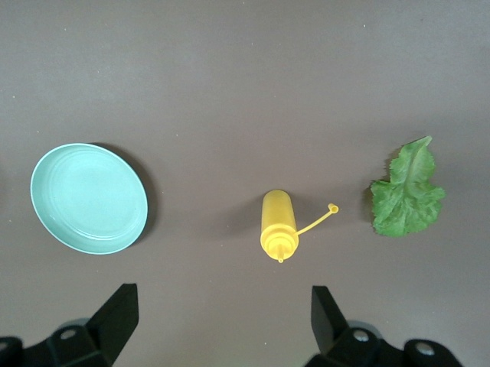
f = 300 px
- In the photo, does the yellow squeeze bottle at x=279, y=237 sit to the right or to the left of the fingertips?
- right
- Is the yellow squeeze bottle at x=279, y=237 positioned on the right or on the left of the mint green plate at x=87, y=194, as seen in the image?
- right
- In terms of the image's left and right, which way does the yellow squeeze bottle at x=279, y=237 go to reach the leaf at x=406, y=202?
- right
